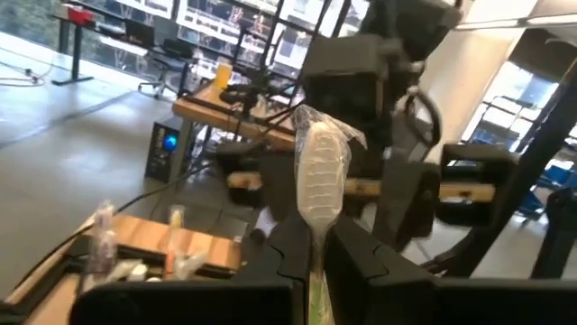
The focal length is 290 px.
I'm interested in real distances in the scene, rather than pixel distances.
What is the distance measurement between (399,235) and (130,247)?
576 millimetres

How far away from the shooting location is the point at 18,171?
6.380 ft

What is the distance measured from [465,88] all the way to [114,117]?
4.426 metres

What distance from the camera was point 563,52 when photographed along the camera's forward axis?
4.145 metres

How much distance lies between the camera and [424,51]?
214mm

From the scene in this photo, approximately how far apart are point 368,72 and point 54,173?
2.559 meters

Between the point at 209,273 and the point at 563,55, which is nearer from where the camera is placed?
the point at 209,273

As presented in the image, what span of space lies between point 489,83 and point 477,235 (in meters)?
4.234

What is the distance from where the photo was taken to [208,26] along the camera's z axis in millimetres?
3743

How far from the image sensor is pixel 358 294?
0.202 ft

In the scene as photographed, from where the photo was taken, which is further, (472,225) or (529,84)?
(529,84)

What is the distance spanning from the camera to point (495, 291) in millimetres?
35

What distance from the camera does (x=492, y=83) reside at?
13.267ft

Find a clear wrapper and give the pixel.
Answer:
[317, 181]

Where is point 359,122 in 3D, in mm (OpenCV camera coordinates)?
(45, -28, 193)

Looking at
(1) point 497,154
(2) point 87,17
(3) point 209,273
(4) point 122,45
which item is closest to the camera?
(1) point 497,154

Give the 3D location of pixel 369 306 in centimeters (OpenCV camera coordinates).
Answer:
(1.5, 2.7, 5.6)

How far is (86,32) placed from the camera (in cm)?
386.2
